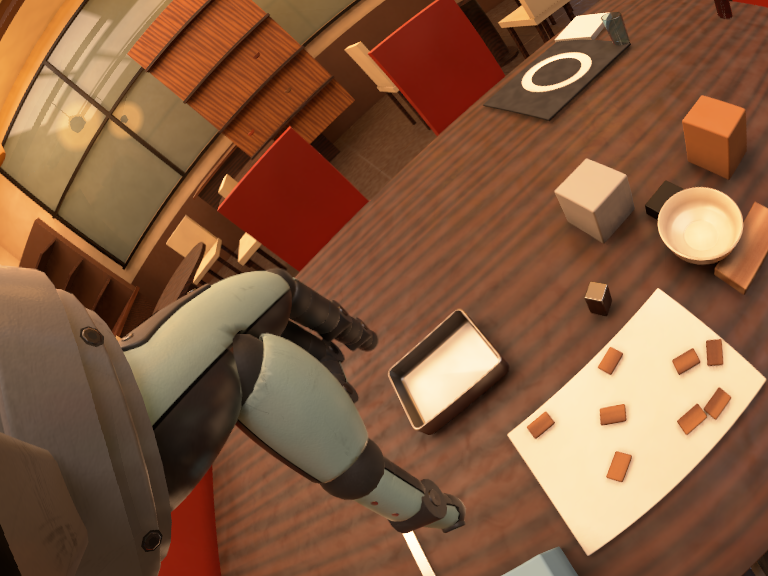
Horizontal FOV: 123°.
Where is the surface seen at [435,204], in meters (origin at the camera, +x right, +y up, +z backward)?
(0.111, 0.180, -0.754)

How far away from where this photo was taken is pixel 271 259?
118.81 inches

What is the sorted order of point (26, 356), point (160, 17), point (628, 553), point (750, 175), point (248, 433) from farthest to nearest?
point (160, 17), point (750, 175), point (628, 553), point (248, 433), point (26, 356)

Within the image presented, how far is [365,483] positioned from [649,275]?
0.45m

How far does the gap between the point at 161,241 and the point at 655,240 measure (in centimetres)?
524.1

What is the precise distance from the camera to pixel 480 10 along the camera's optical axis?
2.36 m

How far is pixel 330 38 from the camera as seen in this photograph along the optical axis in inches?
145.95

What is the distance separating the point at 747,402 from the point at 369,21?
194.02 inches

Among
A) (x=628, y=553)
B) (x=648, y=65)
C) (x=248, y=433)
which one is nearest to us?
(x=248, y=433)

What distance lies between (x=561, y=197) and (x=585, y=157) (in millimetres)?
172

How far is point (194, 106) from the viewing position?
2927 mm

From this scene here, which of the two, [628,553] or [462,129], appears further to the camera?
[462,129]

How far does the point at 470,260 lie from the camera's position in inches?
23.57

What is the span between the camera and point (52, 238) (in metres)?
2.97

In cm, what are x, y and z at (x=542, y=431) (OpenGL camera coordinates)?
(18.0, -16.3, -35.8)

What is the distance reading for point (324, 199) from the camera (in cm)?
149.6

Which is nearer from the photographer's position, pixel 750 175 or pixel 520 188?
pixel 750 175

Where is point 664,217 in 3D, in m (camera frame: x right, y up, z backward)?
(0.366, 0.092, -0.361)

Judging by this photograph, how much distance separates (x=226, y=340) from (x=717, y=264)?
0.48 metres

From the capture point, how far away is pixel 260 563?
1.668 feet

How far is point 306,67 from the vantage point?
310.1 cm

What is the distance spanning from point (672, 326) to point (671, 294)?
0.05 m

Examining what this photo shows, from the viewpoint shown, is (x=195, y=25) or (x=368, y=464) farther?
(x=195, y=25)
